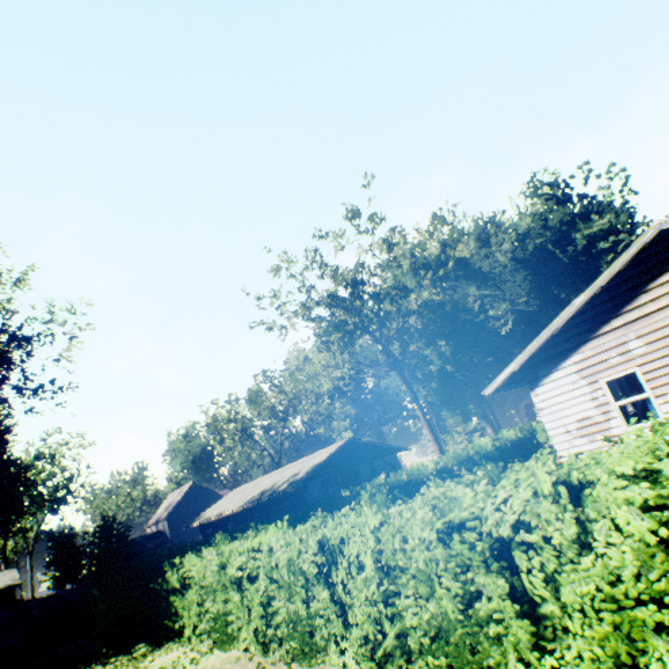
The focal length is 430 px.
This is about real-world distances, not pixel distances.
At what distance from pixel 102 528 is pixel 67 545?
25719mm

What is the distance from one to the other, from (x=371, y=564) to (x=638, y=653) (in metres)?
3.64

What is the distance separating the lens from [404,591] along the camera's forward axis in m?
5.92

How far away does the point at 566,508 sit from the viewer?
441 centimetres

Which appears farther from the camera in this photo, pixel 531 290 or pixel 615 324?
pixel 531 290

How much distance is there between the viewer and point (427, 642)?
225 inches

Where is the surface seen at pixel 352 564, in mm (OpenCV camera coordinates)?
(304, 3764, 6782)

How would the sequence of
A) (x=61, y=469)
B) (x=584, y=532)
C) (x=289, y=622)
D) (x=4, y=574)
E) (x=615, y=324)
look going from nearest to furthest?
(x=584, y=532) < (x=289, y=622) < (x=615, y=324) < (x=4, y=574) < (x=61, y=469)

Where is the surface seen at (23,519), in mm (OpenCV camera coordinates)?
(-48448, 29018, 65590)

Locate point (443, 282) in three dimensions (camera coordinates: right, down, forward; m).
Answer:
(17.98, -8.26, 72.14)

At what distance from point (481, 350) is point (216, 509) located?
47948 mm

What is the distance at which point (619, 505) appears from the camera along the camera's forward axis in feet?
12.8

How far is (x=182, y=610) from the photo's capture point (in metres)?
11.9

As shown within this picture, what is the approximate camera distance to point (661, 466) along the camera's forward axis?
3884 mm

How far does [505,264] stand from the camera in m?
66.7

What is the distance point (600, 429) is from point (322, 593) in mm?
9787

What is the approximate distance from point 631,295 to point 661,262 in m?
1.05

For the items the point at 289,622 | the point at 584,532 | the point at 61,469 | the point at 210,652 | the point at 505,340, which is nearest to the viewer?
the point at 584,532

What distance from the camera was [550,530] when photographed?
4315 mm

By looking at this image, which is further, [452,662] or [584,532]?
[452,662]

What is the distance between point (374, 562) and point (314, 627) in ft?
7.91

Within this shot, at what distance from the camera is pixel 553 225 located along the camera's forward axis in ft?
209
